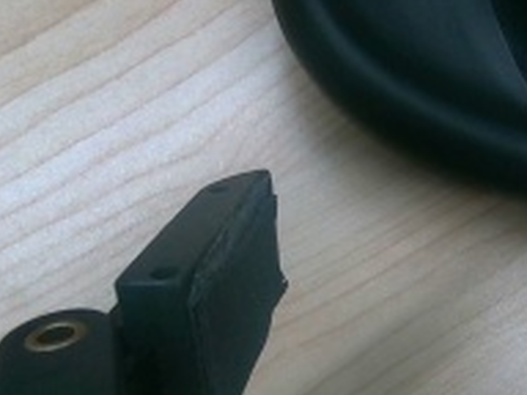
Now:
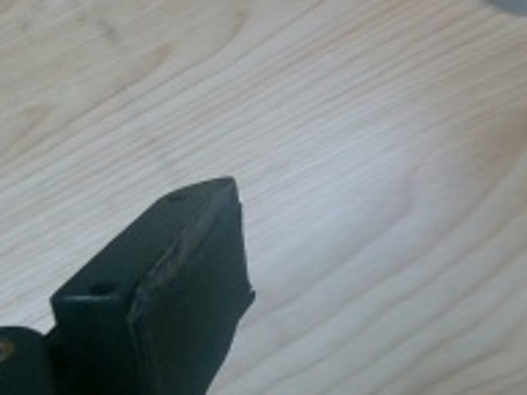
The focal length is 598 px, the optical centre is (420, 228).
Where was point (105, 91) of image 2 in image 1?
out of view
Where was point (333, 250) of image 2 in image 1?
[3, 36]
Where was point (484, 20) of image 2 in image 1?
out of view
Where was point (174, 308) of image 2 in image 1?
on the gripper
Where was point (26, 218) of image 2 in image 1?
out of view
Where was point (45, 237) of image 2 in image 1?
out of view
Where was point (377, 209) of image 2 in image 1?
out of view
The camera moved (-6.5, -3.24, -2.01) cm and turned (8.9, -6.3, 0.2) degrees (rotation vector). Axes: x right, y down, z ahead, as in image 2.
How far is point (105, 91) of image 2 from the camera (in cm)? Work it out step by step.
Same point in image 1: out of view, so can't triangulate
Depth ≈ 21.8 cm
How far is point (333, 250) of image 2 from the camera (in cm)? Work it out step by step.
Same point in image 1: (3, 36)
Lens distortion: too large to triangulate
Depth ≈ 19.5 cm
